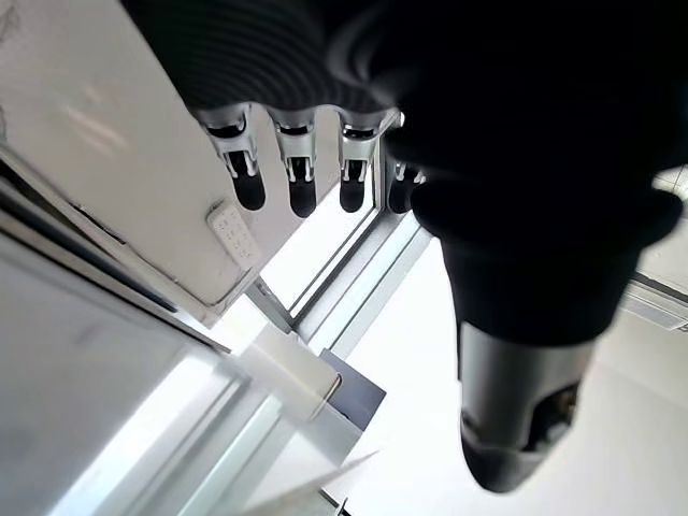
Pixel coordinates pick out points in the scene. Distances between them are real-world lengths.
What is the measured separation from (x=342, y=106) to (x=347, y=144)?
66mm

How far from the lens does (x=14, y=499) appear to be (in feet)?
0.67

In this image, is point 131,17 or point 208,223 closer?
point 131,17

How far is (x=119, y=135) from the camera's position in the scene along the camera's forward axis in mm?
534

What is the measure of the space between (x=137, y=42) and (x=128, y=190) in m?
0.23

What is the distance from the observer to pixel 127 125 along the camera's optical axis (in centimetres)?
53.5

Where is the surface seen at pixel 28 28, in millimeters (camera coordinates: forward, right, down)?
(393, -386, -300)

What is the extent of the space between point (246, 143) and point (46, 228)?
181 mm

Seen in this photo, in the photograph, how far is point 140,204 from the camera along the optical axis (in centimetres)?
61.1

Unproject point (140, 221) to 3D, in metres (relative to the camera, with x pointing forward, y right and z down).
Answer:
(0.626, -0.388, -0.102)

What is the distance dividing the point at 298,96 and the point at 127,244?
2.208ft

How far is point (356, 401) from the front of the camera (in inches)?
55.53

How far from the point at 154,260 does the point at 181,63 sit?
0.72 m

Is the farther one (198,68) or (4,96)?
(4,96)

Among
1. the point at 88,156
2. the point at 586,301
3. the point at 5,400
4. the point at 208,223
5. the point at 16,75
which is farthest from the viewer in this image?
the point at 208,223

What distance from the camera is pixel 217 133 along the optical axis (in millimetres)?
118

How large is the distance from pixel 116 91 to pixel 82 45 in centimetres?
6.7

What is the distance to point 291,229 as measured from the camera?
40.65 inches

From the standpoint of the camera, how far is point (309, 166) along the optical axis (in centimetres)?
16.5

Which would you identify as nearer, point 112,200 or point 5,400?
point 5,400

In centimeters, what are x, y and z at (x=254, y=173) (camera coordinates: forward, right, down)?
(15.6, -4.4, -4.8)

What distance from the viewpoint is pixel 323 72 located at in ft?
0.22

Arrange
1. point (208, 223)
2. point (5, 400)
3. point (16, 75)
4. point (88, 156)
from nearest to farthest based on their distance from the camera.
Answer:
point (5, 400)
point (16, 75)
point (88, 156)
point (208, 223)
